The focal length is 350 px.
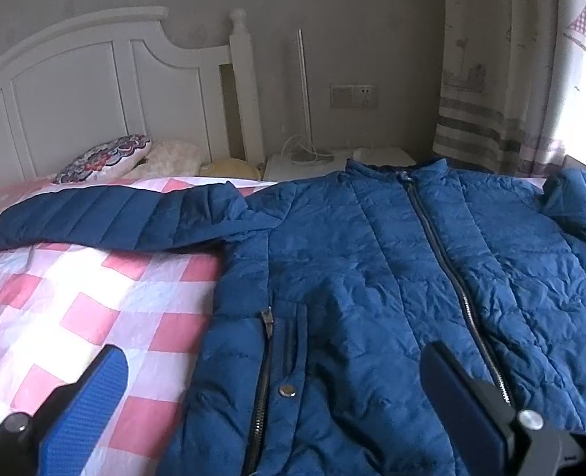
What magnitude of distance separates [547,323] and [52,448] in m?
0.372

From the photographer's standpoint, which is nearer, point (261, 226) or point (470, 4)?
point (261, 226)

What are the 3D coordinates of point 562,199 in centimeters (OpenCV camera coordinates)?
(42.3, -6.3, 43.2)

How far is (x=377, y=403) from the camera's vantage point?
0.225 m

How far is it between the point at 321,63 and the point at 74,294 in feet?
3.889

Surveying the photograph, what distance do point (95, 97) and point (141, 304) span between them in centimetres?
121.9

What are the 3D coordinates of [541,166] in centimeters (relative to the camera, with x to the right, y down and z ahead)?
(57.1, -16.7, 65.2)

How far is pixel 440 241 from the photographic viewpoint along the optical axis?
39.1 centimetres

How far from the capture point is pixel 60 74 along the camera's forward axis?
3.657ft

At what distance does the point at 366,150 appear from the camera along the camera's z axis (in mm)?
1327

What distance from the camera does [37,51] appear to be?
104.3cm

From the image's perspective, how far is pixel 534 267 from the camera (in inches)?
13.51

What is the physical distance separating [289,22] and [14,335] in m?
1.263

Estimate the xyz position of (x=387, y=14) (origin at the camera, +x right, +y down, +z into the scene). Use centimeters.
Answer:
(36.1, -83.8, 110.2)

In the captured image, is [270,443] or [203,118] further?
[203,118]

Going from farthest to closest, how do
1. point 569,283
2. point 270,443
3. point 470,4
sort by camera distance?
1. point 470,4
2. point 569,283
3. point 270,443

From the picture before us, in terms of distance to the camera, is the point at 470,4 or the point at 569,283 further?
the point at 470,4

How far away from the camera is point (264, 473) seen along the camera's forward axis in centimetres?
18.6

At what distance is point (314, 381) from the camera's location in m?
0.252

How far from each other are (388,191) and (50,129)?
1.458 m

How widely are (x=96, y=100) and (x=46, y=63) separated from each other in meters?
0.320

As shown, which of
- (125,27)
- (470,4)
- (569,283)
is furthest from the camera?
(125,27)

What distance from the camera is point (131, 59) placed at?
3.703 feet
